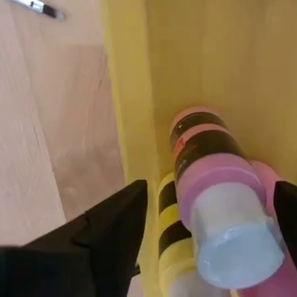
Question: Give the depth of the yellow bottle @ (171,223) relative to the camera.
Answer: The yellow bottle @ (171,223) sits 5 inches from the camera.

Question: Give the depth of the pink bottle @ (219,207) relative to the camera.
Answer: The pink bottle @ (219,207) sits 3 inches from the camera.

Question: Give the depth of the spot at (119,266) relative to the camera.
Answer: The spot at (119,266) sits 3 inches from the camera.

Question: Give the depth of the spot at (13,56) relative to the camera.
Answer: The spot at (13,56) sits 6 inches from the camera.

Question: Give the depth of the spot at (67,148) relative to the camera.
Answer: The spot at (67,148) sits 7 inches from the camera.

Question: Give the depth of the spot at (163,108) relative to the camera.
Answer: The spot at (163,108) sits 6 inches from the camera.

